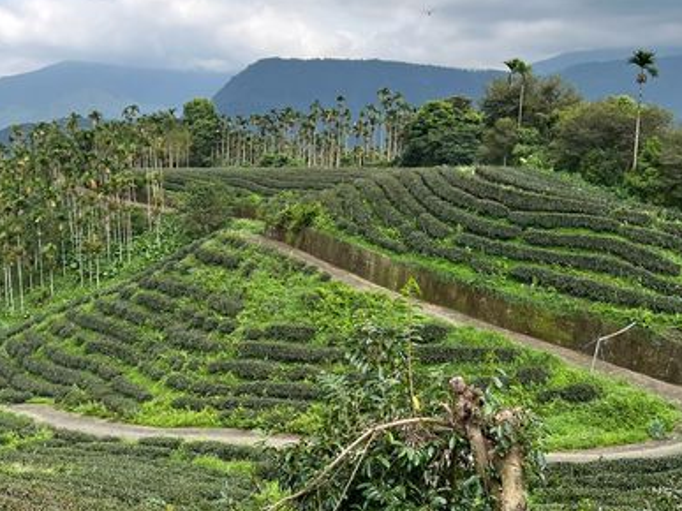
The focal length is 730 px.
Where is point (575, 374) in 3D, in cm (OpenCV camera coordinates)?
(1060, 536, 3369)

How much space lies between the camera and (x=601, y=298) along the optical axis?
122 feet

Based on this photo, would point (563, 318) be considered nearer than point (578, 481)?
No

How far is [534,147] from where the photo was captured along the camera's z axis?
3029 inches

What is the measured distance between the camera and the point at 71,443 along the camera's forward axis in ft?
108

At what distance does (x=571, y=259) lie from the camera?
40.5 meters

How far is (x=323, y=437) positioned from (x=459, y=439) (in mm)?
1658

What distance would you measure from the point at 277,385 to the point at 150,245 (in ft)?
131

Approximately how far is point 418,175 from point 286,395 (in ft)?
99.4

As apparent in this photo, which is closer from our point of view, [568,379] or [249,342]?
[568,379]

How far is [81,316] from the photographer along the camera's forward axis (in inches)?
2078

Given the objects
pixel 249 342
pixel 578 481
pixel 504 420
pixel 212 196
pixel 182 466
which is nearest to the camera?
pixel 504 420

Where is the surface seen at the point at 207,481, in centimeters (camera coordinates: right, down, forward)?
(-412, 693, 2280)

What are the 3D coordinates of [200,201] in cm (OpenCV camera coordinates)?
(-1303, -498, 6723)

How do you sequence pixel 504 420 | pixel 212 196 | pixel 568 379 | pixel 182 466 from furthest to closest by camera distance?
pixel 212 196 → pixel 568 379 → pixel 182 466 → pixel 504 420

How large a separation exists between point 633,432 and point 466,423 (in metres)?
25.5

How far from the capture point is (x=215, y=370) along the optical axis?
4081 cm

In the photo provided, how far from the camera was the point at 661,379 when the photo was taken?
111 ft

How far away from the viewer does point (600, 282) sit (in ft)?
124

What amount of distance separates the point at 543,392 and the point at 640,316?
251 inches

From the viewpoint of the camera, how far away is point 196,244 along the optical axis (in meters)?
59.2

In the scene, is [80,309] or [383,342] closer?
[383,342]

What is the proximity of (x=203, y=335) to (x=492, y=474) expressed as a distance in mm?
38177
